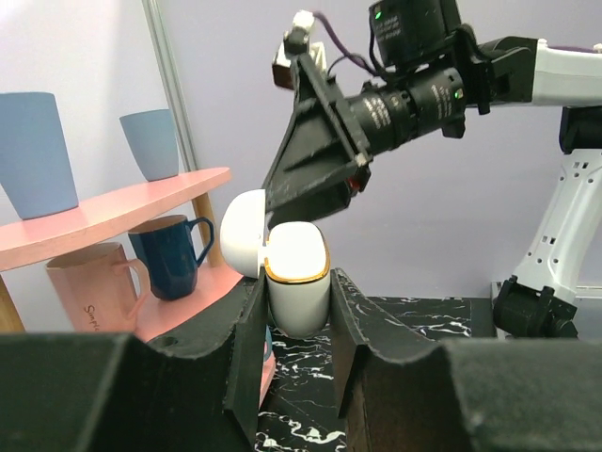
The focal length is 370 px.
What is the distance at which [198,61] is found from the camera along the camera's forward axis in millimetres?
904

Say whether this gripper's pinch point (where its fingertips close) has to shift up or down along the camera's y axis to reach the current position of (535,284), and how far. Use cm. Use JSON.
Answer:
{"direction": "down", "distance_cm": 5.1}

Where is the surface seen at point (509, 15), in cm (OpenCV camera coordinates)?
(36.5, -37.7, 63.9)

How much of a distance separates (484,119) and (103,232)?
2.307 feet

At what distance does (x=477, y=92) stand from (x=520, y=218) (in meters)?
0.52

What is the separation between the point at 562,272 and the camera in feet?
1.47

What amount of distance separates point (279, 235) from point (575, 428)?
111mm

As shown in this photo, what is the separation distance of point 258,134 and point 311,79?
0.66 metres

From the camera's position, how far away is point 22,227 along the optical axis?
0.36 metres

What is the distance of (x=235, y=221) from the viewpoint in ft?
0.42

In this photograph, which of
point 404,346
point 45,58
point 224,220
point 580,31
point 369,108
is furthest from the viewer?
point 45,58

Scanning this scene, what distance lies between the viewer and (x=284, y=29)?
0.80 metres

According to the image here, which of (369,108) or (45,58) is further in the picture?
(45,58)

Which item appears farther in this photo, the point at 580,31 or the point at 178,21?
the point at 178,21

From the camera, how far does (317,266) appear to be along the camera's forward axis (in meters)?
0.12

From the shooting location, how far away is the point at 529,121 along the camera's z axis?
27.22 inches

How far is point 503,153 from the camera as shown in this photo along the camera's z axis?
0.72 metres

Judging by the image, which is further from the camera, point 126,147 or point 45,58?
point 126,147

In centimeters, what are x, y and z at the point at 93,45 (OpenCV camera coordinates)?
(-43.7, -38.5, 76.0)

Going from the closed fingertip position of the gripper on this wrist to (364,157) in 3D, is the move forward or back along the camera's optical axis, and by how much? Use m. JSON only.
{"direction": "forward", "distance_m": 0.133}

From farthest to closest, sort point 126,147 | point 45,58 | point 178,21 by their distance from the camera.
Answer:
point 178,21, point 126,147, point 45,58

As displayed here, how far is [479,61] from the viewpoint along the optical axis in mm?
317

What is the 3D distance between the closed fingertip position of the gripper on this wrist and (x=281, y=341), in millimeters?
623

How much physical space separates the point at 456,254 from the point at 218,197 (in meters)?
0.62

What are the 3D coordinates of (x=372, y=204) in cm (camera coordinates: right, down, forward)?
(16.4, -5.7, 85.6)

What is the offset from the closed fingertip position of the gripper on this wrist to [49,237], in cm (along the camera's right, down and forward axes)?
(-19.5, -1.3, 13.4)

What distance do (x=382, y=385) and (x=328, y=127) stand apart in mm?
247
